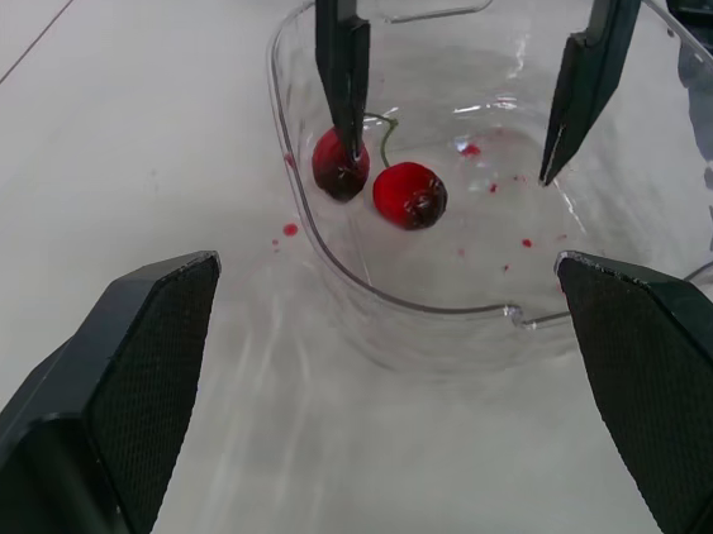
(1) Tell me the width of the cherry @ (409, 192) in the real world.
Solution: 1.4 inches
